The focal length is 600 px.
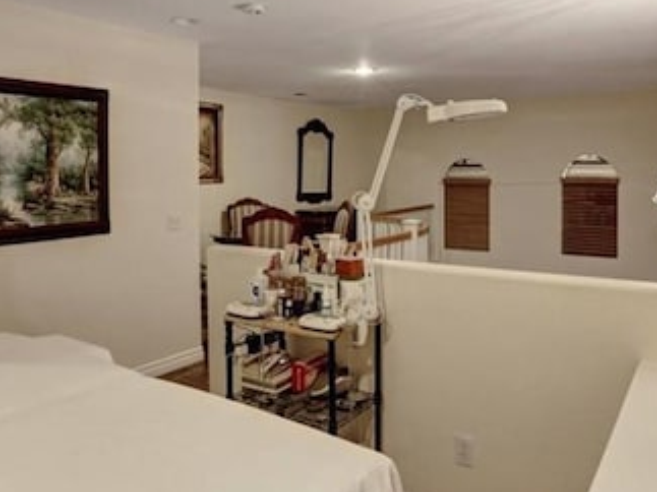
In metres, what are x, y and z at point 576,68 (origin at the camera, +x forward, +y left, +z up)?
(4.75, -2.03, 1.46)

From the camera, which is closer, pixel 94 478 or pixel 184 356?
pixel 94 478

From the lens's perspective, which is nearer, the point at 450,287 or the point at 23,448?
the point at 23,448

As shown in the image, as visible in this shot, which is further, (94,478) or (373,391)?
(373,391)

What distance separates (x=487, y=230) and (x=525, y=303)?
528cm

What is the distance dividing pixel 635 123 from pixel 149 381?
5.96 m

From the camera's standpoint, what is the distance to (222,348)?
317cm

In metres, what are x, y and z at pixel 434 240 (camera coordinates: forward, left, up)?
(7.73, -1.36, 0.10)

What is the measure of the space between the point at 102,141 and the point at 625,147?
5350mm

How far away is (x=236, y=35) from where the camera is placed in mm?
3580

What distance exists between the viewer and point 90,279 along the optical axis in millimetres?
3494

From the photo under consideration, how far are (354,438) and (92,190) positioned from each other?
2.00m

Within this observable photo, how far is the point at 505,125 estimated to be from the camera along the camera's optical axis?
6.96m

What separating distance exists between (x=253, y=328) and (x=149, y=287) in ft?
4.75

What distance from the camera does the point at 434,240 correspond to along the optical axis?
7.73m

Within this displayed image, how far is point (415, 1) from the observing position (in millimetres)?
2864

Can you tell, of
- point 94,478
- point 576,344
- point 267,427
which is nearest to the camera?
point 94,478

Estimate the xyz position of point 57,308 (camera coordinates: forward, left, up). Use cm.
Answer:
(334, 149, -33)

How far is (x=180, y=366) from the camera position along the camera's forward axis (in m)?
4.09

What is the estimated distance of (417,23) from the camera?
330 cm

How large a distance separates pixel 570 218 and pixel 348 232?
278 cm

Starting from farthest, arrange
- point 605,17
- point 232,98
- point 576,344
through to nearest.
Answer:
point 232,98, point 605,17, point 576,344

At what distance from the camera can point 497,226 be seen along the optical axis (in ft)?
23.7
